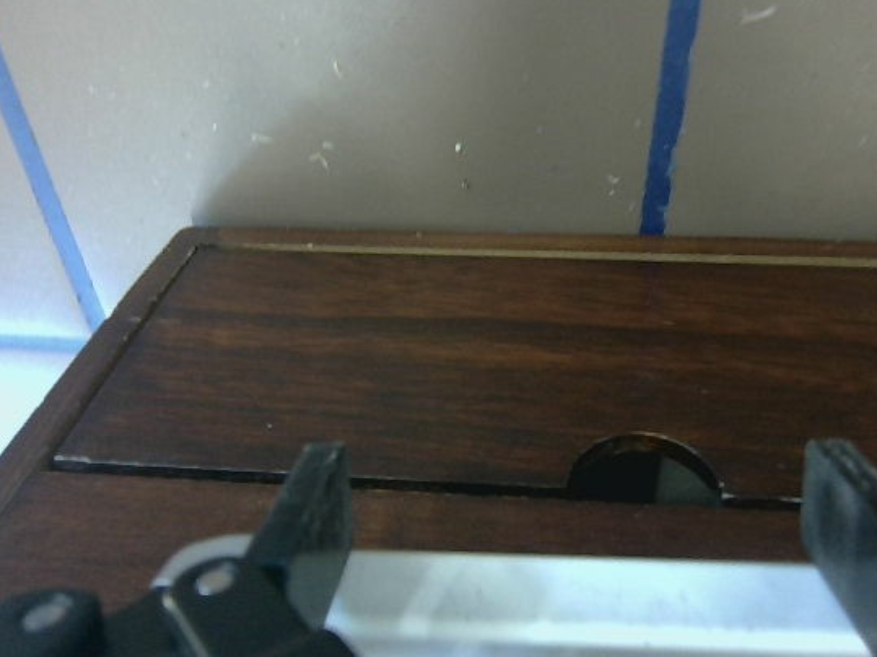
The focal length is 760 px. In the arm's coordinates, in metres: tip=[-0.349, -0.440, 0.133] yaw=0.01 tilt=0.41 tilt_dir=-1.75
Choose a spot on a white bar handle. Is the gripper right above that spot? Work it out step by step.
White bar handle: pixel (589, 594)
Spot straight below the gripper: (590, 152)
Offset right in the picture ≈ 0.005 m
Offset up in the picture ≈ -0.030 m
Picture right, in the arm's axes = (cos(yaw), sin(yaw)) = (cos(0.01), sin(0.01)) = (1.000, 0.010)
Picture up, in the arm's axes = (-sin(yaw), cos(yaw)) = (-0.010, 1.000)
Move = offset right · picture right + offset up · picture up = 0.005 · (1.000, 0.010) + (-0.030) · (-0.010, 1.000) = (0.005, -0.030) m
New position = tip + move = (-0.349, -0.440) + (0.005, -0.030) = (-0.344, -0.470) m
Length of the move = √(0.005² + (-0.030)²) = 0.030 m
Lined up (within 0.02 m)? 0.030 ≥ 0.02, so no
